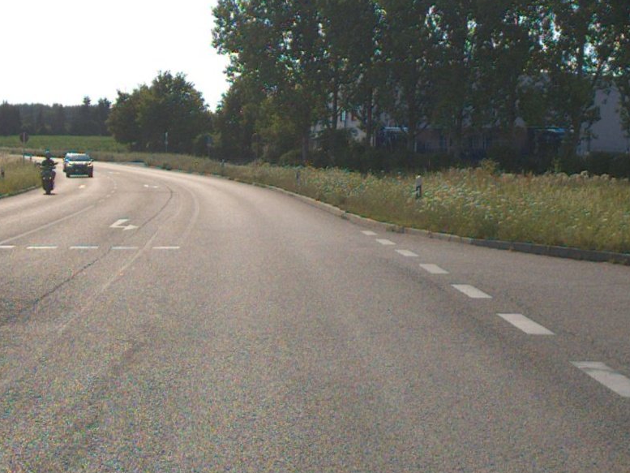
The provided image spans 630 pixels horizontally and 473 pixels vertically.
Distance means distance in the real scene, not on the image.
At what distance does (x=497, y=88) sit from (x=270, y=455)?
70.6 meters

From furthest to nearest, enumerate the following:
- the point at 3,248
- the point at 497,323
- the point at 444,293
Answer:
the point at 3,248, the point at 444,293, the point at 497,323

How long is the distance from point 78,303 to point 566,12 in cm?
6165

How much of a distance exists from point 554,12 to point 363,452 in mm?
66674

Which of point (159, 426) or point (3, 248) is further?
point (3, 248)

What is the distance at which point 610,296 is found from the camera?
15.1 m

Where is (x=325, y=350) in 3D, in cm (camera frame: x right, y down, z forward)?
(8, 87, 1070)

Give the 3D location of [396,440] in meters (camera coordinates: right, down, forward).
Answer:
(0.45, 1.06, 7.26)

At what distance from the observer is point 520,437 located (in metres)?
7.49

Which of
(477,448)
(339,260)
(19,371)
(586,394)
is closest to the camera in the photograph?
(477,448)

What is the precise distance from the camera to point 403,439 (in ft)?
24.2

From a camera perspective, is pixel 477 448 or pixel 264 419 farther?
pixel 264 419

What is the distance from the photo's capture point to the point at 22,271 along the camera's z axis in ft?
58.8

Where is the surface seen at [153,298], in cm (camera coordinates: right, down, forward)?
(-177, 65, 1435)

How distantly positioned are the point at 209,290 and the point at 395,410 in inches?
301

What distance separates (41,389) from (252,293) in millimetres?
6442

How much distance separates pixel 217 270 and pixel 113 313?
5118mm

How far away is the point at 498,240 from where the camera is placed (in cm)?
2333

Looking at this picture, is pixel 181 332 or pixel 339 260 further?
pixel 339 260

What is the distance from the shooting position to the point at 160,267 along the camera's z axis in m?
18.7

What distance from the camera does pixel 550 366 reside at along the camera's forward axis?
10028 mm

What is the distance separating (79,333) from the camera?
11.6 m

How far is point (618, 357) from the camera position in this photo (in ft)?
34.3
